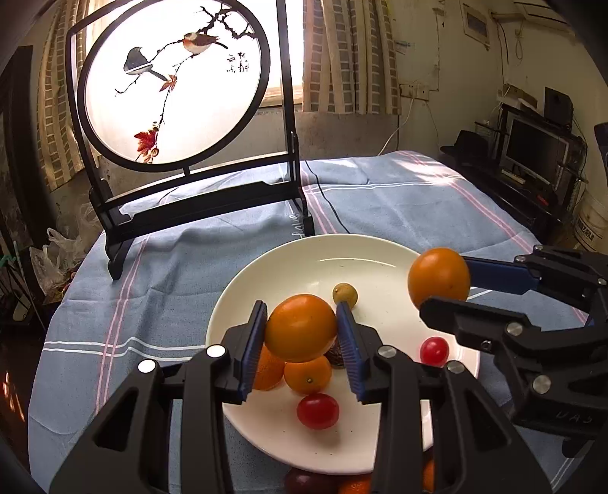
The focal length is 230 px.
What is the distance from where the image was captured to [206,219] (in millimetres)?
402

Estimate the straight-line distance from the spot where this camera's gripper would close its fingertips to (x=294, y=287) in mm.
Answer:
131

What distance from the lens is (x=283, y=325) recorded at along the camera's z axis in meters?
0.106

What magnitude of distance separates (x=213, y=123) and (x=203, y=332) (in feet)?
0.932

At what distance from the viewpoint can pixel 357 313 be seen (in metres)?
0.232

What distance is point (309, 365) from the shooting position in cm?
15.6

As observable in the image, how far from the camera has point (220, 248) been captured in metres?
0.342

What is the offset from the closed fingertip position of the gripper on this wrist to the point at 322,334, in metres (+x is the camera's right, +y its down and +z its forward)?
(0.010, 0.005, -0.025)

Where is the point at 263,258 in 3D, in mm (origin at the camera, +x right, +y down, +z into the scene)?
(-42, 9, 263)

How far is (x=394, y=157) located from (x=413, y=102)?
65.4 cm

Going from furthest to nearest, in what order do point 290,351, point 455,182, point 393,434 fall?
point 455,182
point 290,351
point 393,434

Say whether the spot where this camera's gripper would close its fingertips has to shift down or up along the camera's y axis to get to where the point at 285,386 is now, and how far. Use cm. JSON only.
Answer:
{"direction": "down", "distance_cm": 8.2}

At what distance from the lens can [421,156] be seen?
59.3 cm

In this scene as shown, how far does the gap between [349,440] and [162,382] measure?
151 millimetres

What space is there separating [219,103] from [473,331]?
370 millimetres

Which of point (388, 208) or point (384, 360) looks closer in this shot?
point (384, 360)

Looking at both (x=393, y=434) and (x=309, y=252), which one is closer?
(x=393, y=434)

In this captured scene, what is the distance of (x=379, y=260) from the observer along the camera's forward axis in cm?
27.4

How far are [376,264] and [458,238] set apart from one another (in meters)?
0.179

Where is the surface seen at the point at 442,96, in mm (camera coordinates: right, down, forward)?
(784, -845, 902)

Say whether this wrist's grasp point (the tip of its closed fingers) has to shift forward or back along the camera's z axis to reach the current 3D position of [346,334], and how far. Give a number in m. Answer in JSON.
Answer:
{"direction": "back", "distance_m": 0.038}

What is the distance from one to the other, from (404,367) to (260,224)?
13.73 inches

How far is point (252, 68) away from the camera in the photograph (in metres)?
0.260

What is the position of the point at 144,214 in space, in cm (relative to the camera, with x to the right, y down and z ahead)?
(-26.9, -6.2, 33.3)

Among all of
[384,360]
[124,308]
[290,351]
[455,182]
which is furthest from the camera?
[455,182]

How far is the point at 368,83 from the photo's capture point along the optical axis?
724 mm

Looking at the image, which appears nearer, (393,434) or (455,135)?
(393,434)
